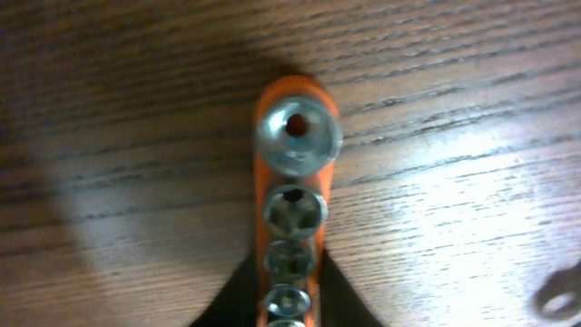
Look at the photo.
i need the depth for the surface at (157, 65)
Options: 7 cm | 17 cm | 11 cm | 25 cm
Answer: 7 cm
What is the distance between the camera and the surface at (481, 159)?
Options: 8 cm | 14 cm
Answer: 8 cm
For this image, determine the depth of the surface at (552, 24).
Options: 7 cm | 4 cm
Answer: 7 cm
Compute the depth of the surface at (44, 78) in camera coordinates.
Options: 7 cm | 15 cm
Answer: 7 cm
